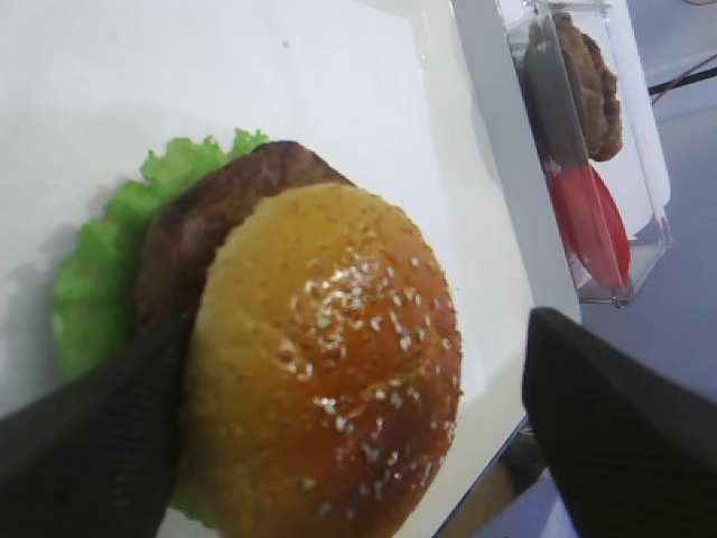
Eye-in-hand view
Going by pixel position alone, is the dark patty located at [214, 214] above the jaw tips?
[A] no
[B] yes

B

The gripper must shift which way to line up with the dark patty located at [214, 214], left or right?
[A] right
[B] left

B

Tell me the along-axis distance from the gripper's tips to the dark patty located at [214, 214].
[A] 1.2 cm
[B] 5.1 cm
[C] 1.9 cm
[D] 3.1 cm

D

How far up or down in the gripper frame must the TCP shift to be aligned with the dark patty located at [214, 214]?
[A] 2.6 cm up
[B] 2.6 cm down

A

